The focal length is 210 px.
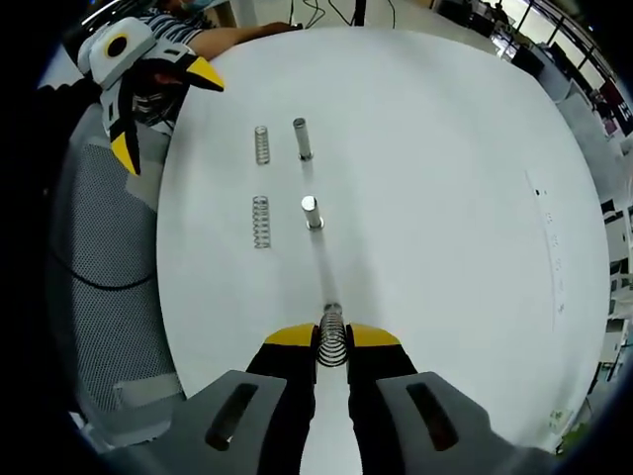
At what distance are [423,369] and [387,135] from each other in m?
0.27

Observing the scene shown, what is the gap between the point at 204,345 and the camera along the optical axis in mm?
183

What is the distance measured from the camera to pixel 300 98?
0.25 meters

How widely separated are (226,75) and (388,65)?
0.30m

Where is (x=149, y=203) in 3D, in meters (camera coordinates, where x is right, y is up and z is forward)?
(-0.261, 0.050, 0.232)

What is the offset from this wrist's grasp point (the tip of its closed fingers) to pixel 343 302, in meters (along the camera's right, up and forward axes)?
(0.015, 0.000, 0.064)

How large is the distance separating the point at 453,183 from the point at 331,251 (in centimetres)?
17.0

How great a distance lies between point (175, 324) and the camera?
190mm

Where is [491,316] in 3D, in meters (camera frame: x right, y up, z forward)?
(0.199, -0.094, 0.176)

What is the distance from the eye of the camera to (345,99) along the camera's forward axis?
0.25m

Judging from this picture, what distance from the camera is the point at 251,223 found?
8.32 inches

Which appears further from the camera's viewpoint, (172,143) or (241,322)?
(172,143)

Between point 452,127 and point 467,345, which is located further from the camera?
point 452,127

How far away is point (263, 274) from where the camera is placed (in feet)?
0.65

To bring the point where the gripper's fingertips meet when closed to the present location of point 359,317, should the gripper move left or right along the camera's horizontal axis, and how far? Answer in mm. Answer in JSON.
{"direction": "right", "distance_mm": 30}

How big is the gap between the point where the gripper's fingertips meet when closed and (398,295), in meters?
0.09

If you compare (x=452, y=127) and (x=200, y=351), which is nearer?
(x=200, y=351)

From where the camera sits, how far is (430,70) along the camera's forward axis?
268 mm

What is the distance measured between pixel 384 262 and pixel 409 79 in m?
0.31

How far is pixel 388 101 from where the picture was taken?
0.25m

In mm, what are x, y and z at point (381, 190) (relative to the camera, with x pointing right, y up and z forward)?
(61, 49, 214)

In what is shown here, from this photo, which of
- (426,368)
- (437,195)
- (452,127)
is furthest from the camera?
(452,127)

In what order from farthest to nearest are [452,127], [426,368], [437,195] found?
[452,127], [437,195], [426,368]

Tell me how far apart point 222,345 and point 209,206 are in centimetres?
15.9

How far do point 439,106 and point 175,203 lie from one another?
410mm

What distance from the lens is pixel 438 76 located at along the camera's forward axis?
0.26m

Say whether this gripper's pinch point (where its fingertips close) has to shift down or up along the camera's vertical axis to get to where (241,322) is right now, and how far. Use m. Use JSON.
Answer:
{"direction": "down", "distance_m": 0.025}
